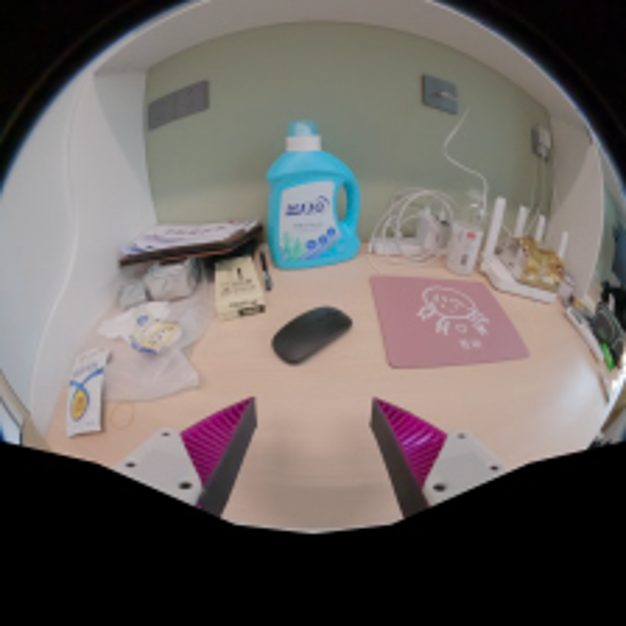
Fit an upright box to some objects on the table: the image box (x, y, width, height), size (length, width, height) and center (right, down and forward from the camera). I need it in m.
black computer mouse: [271, 307, 81, 56]; [0.104, 0.051, 0.022]; [0.000, 0.027, 0.312] m

